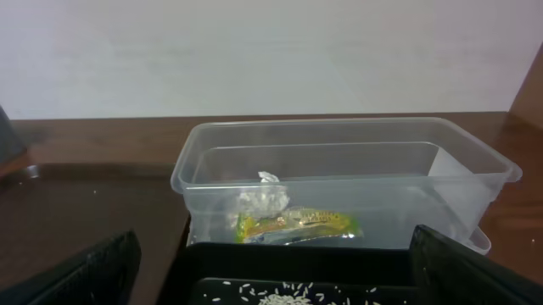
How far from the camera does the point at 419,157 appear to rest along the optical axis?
36.2 centimetres

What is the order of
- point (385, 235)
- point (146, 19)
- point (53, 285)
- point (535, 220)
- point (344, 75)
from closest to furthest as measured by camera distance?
point (53, 285), point (385, 235), point (535, 220), point (146, 19), point (344, 75)

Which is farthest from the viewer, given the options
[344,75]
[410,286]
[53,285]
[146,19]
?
[344,75]

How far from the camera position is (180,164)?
0.267 m

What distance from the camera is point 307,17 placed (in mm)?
524

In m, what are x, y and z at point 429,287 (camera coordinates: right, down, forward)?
(0.050, 0.043, 0.086)

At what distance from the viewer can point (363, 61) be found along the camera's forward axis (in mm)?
567

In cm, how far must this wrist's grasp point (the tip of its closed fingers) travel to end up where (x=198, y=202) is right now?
17.9

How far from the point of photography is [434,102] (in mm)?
616

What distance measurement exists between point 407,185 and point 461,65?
0.480 metres

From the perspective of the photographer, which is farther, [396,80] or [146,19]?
[396,80]

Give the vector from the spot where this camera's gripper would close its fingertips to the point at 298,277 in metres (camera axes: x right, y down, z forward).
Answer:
(0.028, 0.085, 0.165)

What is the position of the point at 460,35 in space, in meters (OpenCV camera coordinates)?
(0.380, -0.231, 0.541)

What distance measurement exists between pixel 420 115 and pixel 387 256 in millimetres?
475

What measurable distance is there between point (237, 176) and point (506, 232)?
32.5 centimetres

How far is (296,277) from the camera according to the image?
26.0 centimetres

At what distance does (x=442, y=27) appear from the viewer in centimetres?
53.3

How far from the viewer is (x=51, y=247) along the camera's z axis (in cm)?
30.1

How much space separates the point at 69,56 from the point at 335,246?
62.2 cm

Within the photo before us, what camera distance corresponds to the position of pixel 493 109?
0.626 metres

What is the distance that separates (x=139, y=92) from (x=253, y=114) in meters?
0.252

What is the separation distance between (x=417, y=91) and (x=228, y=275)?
1.830ft

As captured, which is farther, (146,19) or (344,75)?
(344,75)

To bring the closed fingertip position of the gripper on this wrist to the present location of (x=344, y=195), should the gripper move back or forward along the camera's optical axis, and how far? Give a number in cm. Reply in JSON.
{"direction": "forward", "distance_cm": 16.0}

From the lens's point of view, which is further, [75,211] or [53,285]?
[75,211]

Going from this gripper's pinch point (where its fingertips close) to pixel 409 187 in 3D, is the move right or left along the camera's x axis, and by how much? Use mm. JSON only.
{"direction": "right", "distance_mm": 126}

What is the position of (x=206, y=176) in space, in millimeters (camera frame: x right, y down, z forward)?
(-76, 31, 337)
